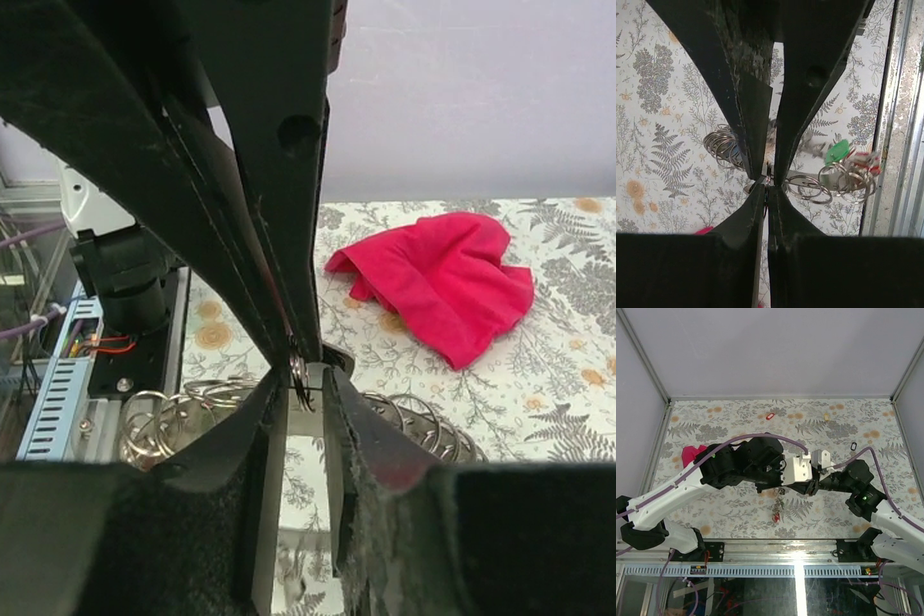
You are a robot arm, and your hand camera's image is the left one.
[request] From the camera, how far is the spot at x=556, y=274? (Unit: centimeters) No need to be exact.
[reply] Roughly 63 centimeters from the viewpoint.
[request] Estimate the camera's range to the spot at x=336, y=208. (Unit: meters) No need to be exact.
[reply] Looks like 0.72 meters.
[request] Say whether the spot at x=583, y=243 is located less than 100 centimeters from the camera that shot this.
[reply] Yes.
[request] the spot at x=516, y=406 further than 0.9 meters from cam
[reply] No.
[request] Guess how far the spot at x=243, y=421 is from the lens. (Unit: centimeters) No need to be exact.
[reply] 10 centimeters.
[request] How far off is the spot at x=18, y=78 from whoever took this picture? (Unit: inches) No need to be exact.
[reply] It's about 3 inches away.
